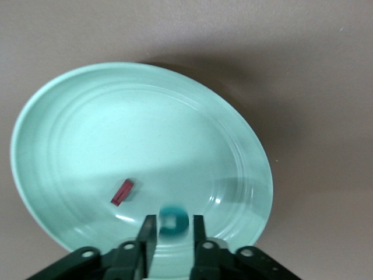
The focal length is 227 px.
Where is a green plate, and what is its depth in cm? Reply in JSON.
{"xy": [69, 117], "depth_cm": 16.3}
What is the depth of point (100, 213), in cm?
20.2
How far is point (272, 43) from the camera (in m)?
0.142
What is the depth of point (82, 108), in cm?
16.0
